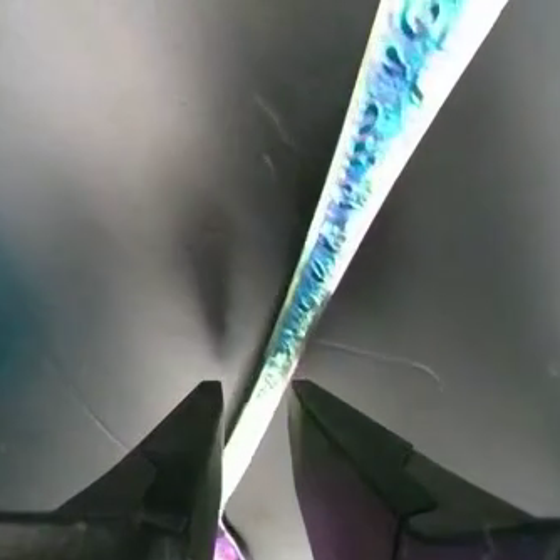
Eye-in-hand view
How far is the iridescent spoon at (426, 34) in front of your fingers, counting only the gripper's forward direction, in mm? roughly 8 millimetres
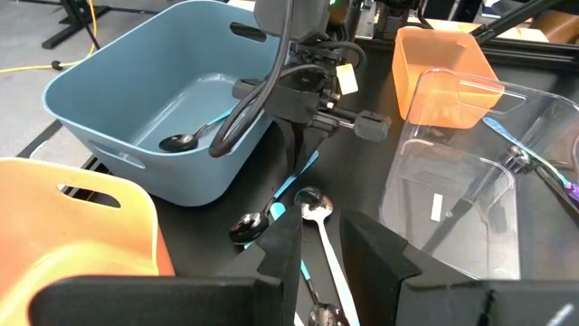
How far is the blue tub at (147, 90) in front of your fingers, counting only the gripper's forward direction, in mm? roughly 333 millimetres
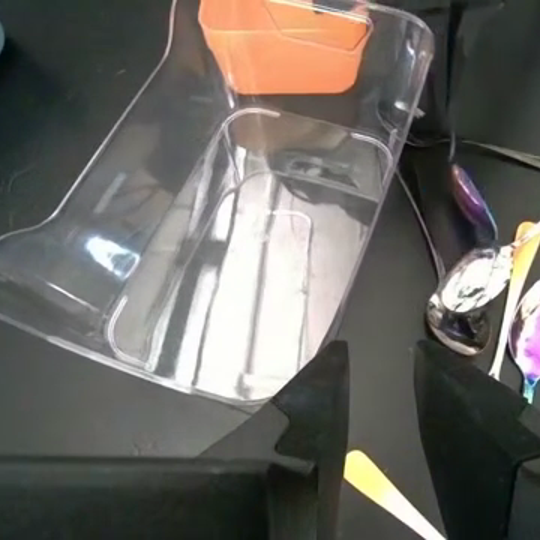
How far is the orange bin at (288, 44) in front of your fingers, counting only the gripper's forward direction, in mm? roughly 311 millimetres
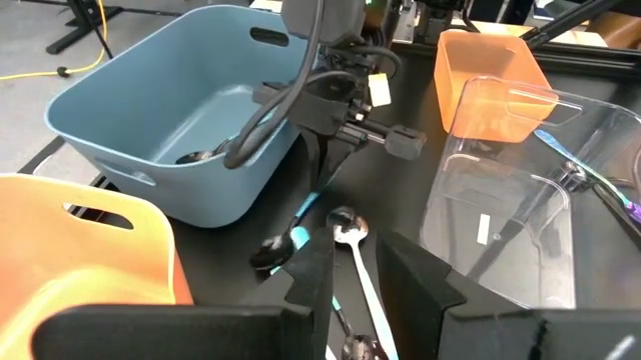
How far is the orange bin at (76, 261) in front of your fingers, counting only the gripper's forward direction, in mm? roughly 154 millimetres
